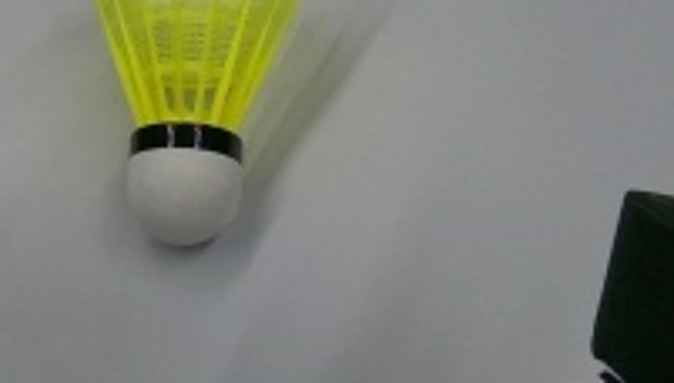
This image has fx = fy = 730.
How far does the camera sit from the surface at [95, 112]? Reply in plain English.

It's 19.3 centimeters away.

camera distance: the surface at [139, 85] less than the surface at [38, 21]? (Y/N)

Y

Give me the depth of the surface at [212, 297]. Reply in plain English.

It's roughly 16.7 centimeters from the lens.

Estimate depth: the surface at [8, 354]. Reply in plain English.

Its depth is about 15.4 centimeters.

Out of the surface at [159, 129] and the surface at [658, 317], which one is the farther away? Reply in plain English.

The surface at [159, 129] lies farther out.

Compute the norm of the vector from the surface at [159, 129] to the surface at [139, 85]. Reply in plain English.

Roughly 1.3 centimeters in a straight line.

